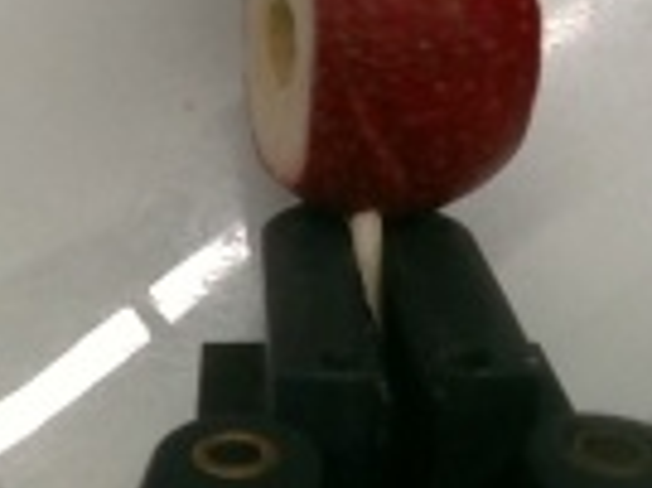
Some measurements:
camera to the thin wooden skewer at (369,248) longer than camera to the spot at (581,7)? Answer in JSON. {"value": false}
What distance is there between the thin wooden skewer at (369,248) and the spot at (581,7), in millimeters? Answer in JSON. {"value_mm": 57}
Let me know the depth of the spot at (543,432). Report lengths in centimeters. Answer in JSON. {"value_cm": 7.4}
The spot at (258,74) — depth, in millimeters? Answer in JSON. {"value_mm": 96}
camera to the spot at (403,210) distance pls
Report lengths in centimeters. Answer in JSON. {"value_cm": 9.2}
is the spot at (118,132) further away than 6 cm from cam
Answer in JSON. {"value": true}
